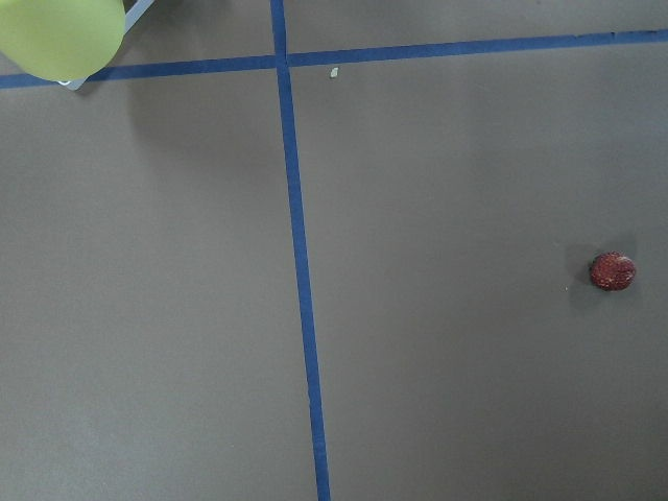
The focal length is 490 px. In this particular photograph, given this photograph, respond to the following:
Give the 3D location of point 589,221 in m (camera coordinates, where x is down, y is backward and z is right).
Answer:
(-0.026, -0.393, 0.206)

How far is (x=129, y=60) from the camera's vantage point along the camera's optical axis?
0.365 m

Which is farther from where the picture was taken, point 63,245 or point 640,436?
point 640,436

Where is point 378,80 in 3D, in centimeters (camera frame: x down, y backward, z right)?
(-13.4, -37.8, 3.4)

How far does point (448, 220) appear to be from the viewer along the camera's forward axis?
386 mm

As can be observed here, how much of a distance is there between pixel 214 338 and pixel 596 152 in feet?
1.111

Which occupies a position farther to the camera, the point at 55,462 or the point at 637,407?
the point at 637,407

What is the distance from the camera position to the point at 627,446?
15.86 inches

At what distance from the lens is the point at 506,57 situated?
1.257ft

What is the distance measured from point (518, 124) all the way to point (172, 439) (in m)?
0.369

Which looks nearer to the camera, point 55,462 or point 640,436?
point 55,462

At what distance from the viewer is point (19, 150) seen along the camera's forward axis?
36.3cm

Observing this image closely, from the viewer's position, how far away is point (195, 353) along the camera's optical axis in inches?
14.87

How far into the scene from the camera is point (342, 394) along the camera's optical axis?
0.386 metres

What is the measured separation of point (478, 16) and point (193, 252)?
289mm

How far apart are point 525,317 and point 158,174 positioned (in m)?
0.311

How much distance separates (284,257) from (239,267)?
1.40 inches

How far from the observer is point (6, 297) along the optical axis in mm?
367

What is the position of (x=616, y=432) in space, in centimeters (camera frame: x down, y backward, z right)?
(14.9, -40.2, 23.4)

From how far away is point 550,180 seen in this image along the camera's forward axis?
0.389 m

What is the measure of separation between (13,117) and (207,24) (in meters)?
0.161
